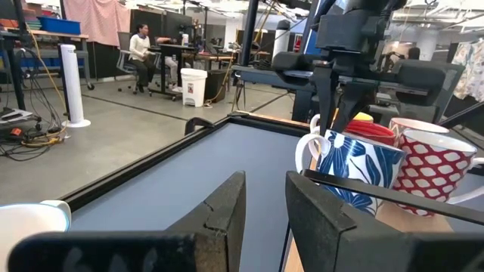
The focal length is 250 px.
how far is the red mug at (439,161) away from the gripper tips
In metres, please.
About 0.322 m.
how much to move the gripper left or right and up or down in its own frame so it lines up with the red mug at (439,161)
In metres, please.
0.245 m right and 0.082 m down.
